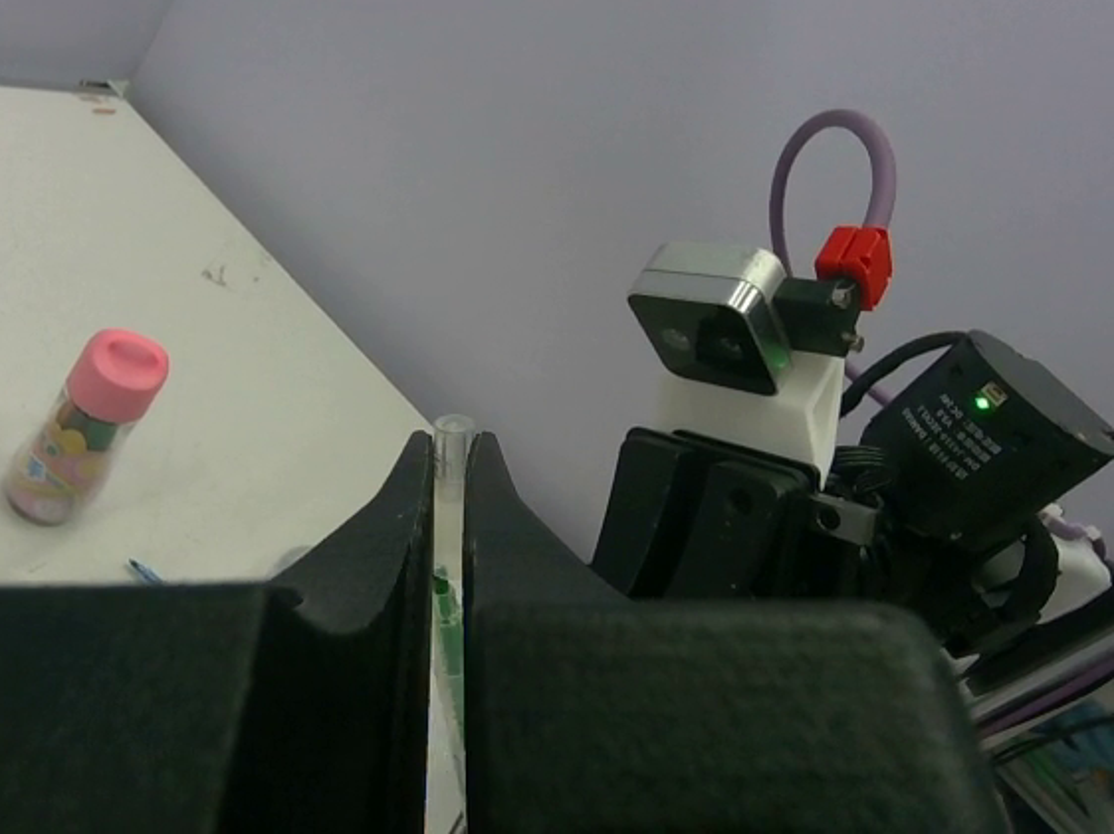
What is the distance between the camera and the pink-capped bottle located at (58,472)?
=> 41.5 centimeters, roughly.
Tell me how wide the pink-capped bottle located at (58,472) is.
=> Around 3.9 centimeters across.
